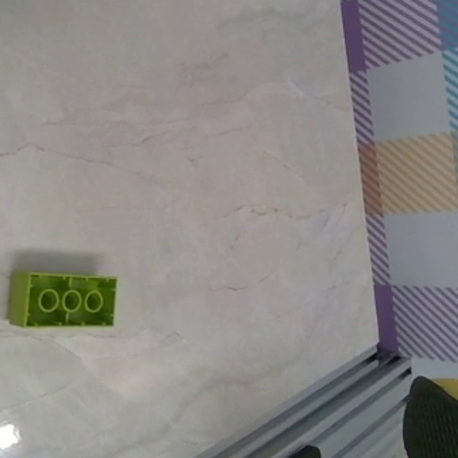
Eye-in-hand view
How far ahead of your fingertips is the lime green brick located at (47,299), counting only the way the gripper faces?

Measured along the approach axis, the fingertips are short of the lime green brick located at (47,299) by 8.0 in.

What's the left-right separation from the fingertips to the lime green brick located at (47,299)?

To be in line with the lime green brick located at (47,299), the fingertips should slide 2.7 in to the left.

